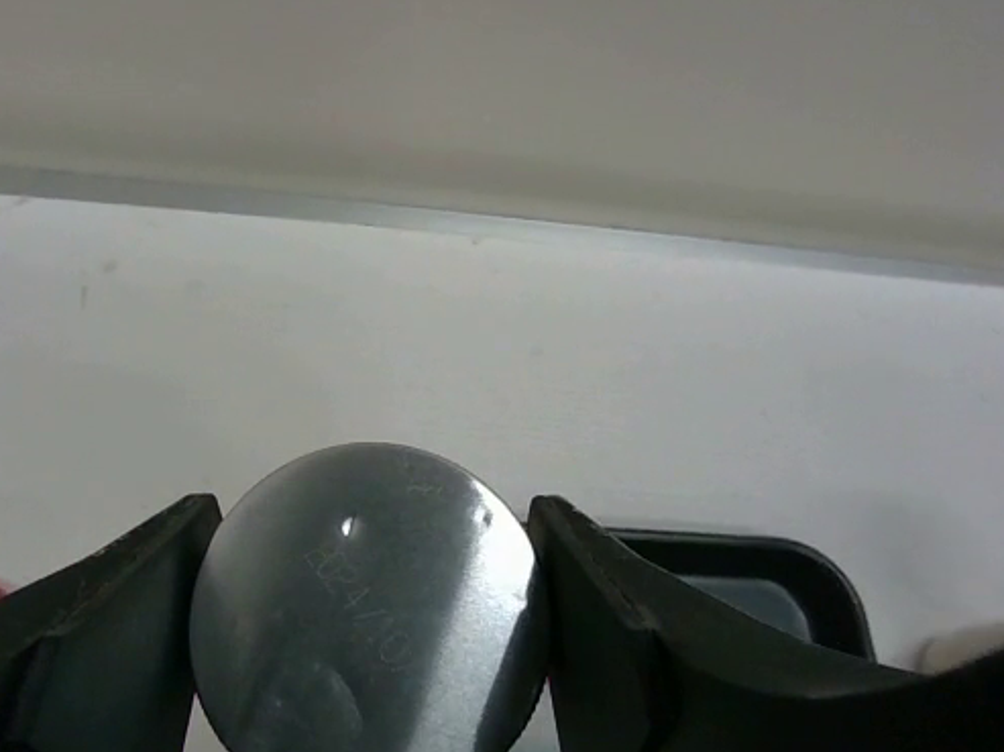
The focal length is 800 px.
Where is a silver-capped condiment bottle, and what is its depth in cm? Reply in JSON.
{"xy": [367, 624], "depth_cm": 12.1}
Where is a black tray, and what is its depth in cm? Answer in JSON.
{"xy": [781, 575], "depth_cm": 39.9}
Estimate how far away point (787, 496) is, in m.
0.43
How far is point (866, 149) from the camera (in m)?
0.45
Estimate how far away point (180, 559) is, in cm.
12.8
